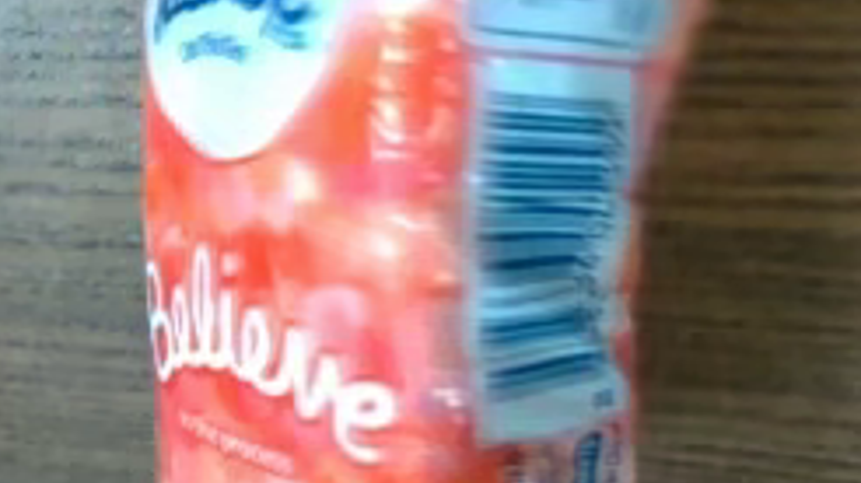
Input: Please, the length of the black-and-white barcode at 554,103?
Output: about 0.030 meters
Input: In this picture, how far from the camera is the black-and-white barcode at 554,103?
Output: about 0.088 meters
